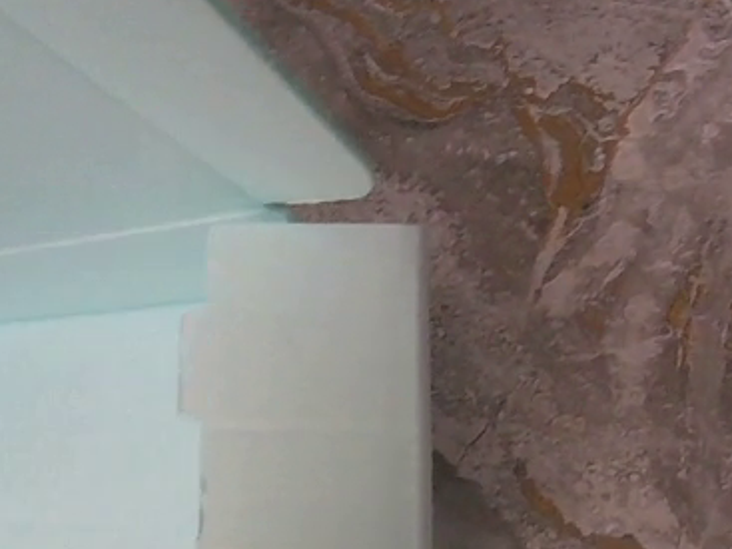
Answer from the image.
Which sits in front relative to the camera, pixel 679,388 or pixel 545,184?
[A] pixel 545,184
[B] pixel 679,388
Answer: [B]
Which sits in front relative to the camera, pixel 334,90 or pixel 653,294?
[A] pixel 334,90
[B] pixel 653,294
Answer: [B]
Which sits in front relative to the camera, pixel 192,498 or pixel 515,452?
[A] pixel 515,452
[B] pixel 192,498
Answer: [A]
